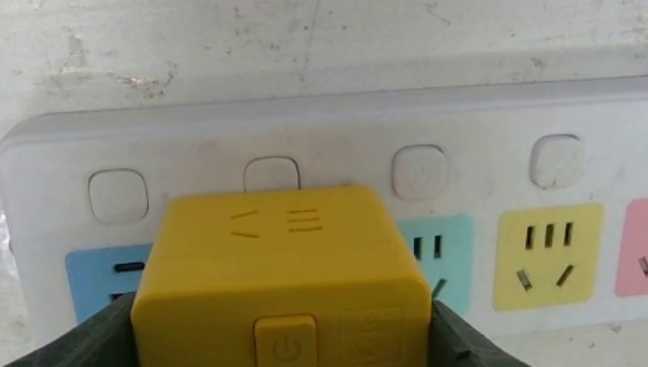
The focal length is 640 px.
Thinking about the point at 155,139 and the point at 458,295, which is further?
the point at 458,295

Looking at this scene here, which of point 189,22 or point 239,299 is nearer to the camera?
point 239,299

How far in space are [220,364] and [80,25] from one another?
11.3 cm

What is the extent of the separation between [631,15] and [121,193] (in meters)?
0.170

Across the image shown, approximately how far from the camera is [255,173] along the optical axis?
177mm

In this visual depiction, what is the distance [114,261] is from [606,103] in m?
0.148

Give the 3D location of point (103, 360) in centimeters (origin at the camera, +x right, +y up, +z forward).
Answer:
(-3.8, -3.1, 10.8)

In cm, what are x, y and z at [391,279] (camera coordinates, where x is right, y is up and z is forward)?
(1.3, -1.9, 12.6)

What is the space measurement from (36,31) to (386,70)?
10.4 cm

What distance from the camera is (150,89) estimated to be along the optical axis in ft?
0.636

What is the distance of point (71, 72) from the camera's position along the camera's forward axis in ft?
0.619

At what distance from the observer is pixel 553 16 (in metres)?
0.208

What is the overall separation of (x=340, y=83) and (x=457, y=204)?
5.2 cm

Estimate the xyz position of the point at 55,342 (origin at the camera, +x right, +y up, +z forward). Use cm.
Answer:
(-4.7, -2.8, 10.9)

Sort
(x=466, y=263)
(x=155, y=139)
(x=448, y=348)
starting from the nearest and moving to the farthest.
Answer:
(x=448, y=348) → (x=155, y=139) → (x=466, y=263)

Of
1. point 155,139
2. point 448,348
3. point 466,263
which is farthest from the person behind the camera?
point 466,263

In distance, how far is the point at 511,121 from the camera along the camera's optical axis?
184 millimetres

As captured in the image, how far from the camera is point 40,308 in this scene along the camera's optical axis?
0.180 meters

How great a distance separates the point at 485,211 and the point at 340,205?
49mm

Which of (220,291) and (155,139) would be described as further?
(155,139)

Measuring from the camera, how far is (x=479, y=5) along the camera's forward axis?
20.3cm

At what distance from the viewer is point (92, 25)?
0.610 feet

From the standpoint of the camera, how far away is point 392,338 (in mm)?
128
